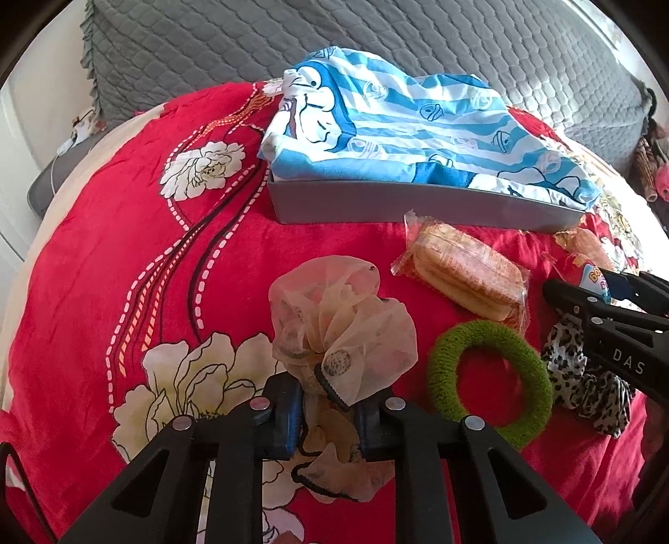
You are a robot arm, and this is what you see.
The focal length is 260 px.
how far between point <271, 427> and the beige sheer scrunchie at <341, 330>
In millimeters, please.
That's roughly 40 mm.
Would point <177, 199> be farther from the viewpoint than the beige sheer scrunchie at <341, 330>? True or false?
True.
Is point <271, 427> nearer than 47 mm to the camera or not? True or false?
False.
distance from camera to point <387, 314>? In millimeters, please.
Depth: 84 mm.
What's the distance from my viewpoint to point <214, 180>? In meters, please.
Approximately 0.217 m.
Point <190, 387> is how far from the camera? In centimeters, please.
That's 13.0 cm.
